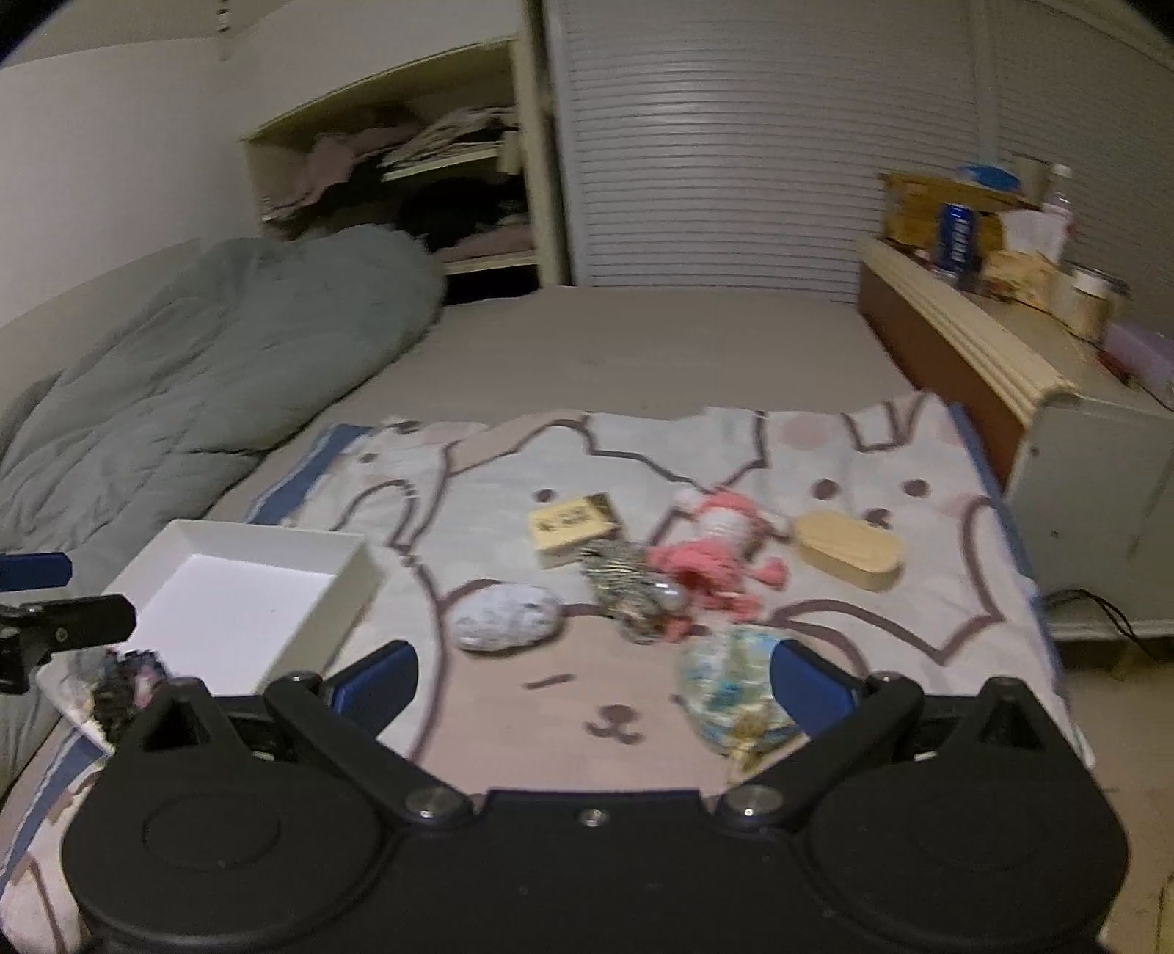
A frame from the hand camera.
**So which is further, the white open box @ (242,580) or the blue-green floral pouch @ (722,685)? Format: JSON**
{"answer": "white open box"}

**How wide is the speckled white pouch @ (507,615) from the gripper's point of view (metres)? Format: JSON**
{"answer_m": 0.048}

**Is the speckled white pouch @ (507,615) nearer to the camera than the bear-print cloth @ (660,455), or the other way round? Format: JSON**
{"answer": "speckled white pouch"}

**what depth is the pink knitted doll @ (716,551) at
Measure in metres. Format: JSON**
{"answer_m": 0.371}

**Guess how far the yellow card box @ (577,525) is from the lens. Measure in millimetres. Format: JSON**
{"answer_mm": 445}

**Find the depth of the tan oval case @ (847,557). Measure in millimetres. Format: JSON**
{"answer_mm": 380}

